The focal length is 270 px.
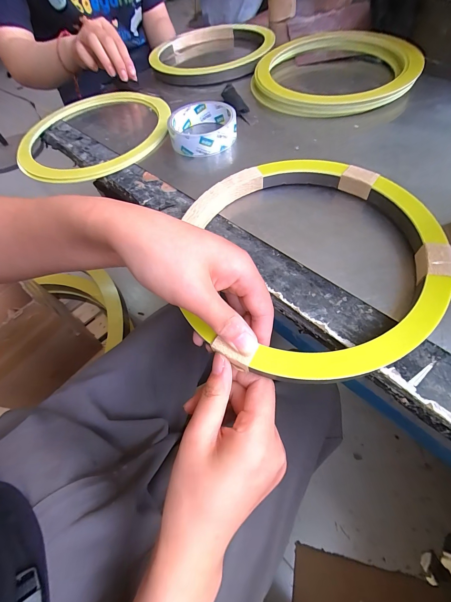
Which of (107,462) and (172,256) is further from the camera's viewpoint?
(107,462)

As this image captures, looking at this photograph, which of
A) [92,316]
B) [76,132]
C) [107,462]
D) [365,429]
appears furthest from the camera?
[92,316]

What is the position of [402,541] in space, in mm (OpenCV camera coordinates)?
(446, 605, 670)

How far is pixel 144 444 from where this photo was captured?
1.167 ft

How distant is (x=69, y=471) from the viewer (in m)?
0.276

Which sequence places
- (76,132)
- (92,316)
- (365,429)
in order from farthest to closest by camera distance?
(92,316) → (365,429) → (76,132)

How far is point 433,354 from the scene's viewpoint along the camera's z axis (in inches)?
7.38

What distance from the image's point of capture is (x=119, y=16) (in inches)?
23.91

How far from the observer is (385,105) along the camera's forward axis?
35.6cm

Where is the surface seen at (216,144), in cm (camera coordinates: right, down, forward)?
(-1.1, -19.3, 32.9)

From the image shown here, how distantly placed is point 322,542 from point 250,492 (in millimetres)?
769

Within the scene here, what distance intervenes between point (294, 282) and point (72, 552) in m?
0.300

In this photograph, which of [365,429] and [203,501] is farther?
[365,429]

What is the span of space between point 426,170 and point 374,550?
2.866 ft

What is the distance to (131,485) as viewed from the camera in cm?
28.6

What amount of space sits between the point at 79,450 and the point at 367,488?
788 mm

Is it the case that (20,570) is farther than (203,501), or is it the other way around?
(20,570)

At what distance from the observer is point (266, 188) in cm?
29.1

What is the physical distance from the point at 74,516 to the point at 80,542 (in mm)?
20

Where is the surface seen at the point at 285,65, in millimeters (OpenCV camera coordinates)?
(100, -393, 445)

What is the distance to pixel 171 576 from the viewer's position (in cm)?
15.9

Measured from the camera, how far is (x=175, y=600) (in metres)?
0.155

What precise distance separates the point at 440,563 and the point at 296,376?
2.984 feet
